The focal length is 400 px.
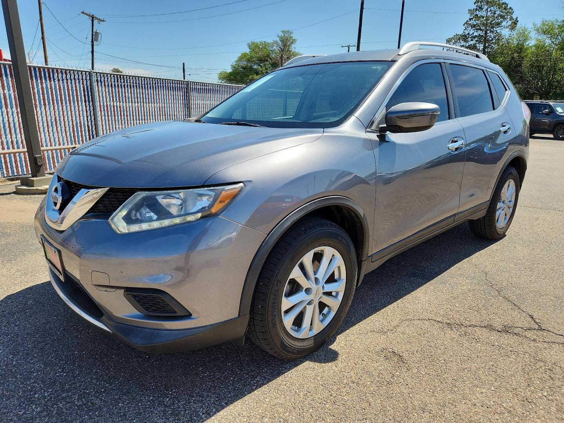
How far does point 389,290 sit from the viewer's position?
315 centimetres

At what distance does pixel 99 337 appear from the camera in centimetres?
243

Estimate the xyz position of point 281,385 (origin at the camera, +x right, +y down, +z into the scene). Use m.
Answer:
(-0.01, 0.90, 2.08)

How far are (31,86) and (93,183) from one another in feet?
21.4

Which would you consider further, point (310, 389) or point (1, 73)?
point (1, 73)

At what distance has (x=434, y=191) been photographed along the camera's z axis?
292cm

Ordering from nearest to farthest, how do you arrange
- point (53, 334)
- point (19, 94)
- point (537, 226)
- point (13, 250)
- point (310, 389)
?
point (310, 389) → point (53, 334) → point (13, 250) → point (537, 226) → point (19, 94)

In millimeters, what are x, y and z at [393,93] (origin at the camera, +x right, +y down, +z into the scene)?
(735, -777, 2654)

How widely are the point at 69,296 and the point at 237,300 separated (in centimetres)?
93

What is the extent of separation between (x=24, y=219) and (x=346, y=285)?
13.9 feet

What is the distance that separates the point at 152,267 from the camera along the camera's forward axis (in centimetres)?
170

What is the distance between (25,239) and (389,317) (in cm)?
364

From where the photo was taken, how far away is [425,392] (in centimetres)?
203

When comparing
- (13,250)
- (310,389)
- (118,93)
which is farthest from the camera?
(118,93)

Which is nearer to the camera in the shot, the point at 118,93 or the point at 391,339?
the point at 391,339

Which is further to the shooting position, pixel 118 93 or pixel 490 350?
pixel 118 93

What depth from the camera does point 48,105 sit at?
25.6 feet

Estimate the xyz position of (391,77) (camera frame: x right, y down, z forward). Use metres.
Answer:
(0.73, -0.89, 2.68)

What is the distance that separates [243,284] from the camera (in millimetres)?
1858

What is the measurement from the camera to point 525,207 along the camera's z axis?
230 inches

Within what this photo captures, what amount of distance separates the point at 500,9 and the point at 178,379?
64.4 meters

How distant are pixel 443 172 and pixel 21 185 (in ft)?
20.7

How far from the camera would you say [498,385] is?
2.08 m
